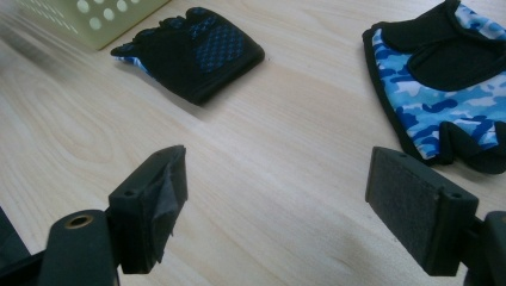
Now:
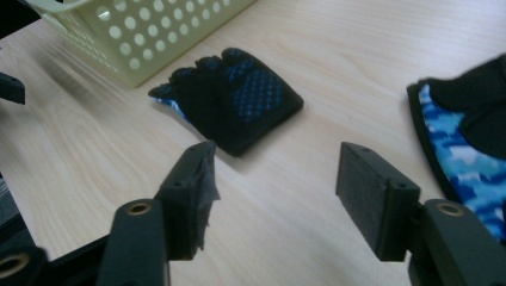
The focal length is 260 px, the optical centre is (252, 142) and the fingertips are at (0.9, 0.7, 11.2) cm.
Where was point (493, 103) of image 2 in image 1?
[438, 42]
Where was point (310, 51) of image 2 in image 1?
[274, 8]
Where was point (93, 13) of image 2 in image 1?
out of view
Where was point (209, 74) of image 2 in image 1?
[172, 31]
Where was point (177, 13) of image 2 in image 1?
out of view
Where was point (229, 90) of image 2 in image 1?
[192, 45]
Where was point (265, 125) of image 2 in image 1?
[226, 74]
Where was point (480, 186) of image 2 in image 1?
[421, 114]
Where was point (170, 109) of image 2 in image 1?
[132, 66]
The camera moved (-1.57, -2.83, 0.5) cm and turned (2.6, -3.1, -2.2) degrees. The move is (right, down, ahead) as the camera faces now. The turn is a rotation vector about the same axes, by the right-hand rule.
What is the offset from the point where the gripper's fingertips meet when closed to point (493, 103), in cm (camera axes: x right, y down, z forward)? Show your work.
In image 1: (438, 42)
Lens distortion: small
Without the rotation = (438, 42) rotated by (-2.6, 3.1, 2.2) degrees = (461, 59)
Parallax in y = 59 − 103 = -44 px
Pixels from centre = 59 − 142 = -83 px
Depth = (focal length × move down − pixels from centre × move ahead) / parallax = (260 × (-2.83) − (-83) × 0.5) / (-44) = (-735.8 − (-41.5)) / (-44) = -694.3 / (-44) = 15.8 cm
Right of the camera ≈ 14.8 cm
Down from the camera ≈ -2.4 cm
Offset = (right, down, depth) − fingertips = (14.8, -2.4, 15.8) − (0.9, 0.7, 11.2) = (13.9, -3.1, 4.6) cm
Would closing now pinch that exact spot? no
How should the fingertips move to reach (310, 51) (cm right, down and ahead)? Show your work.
In image 1: (274, 8)
Lens distortion: small
Without the rotation = (274, 8) rotated by (-2.6, 3.1, 2.2) degrees = (292, 23)
Parallax in y = 23 − 51 = -28 px
Pixels from centre = 23 − 142 = -119 px
Depth = (focal length × move down − pixels from centre × move ahead) / parallax = (260 × (-2.83) − (-119) × 0.5) / (-28) = (-735.8 − (-59.5)) / (-28) = -676.3 / (-28) = 24.2 cm
Right of the camera = (x − centre x) × depth / focal length = (310 − 252) × 24.2 / 260 = 5.4 cm
Down from the camera = (y − centre y) × depth / focal length = (51 − 142) × 24.2 / 260 = -8.5 cm
Offset = (right, down, depth) − fingertips = (5.4, -8.5, 24.2) − (0.9, 0.7, 11.2) = (4.5, -9.2, 13.0) cm
Would closing now pinch that exact spot? no
